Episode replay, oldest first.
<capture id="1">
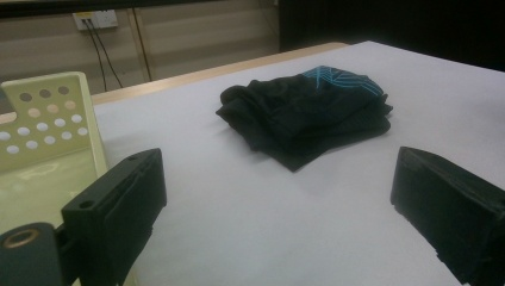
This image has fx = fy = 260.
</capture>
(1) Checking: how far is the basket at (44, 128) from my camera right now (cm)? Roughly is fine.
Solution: 26 centimetres
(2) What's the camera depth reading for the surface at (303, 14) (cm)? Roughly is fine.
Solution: 143 centimetres
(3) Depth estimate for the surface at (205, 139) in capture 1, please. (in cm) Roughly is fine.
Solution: 30 centimetres
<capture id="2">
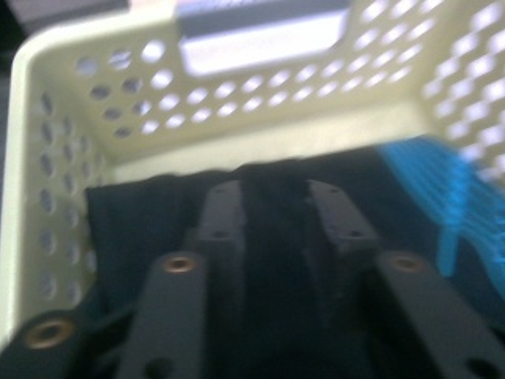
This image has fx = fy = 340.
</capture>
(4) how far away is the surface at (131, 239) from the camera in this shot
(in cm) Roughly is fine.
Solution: 16 centimetres
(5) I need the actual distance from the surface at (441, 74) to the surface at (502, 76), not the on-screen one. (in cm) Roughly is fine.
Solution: 4 centimetres
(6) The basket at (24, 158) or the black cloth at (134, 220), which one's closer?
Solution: The basket
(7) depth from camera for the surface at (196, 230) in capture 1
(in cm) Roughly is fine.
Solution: 20 centimetres
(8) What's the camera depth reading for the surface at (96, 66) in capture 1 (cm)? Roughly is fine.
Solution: 124 centimetres
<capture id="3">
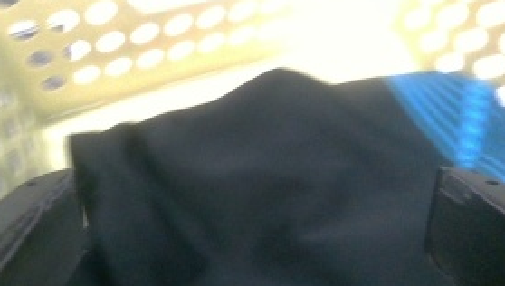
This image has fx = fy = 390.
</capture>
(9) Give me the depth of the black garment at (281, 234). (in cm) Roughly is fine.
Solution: 14 centimetres
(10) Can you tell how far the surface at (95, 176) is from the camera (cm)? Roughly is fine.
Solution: 14 centimetres
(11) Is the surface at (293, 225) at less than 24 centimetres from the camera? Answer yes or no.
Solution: Yes
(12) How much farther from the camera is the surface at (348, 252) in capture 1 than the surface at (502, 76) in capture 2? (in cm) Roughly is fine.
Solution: 3 centimetres
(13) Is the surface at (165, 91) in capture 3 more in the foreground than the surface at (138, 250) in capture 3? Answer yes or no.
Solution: No
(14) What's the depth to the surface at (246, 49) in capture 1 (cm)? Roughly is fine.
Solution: 174 centimetres
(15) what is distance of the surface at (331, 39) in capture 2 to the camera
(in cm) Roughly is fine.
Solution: 17 centimetres
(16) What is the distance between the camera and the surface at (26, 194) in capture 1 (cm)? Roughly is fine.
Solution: 23 centimetres
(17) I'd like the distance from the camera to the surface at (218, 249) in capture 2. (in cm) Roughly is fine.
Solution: 8 centimetres
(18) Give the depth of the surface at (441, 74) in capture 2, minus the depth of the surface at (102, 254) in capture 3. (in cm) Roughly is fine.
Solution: 7 centimetres
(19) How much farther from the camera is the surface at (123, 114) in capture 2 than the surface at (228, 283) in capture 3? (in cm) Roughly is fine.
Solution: 4 centimetres
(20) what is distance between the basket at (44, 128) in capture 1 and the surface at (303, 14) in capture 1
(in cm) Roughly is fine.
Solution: 145 centimetres
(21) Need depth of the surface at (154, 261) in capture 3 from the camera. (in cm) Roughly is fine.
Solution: 13 centimetres
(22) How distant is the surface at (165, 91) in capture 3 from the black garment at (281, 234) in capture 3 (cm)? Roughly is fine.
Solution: 10 centimetres
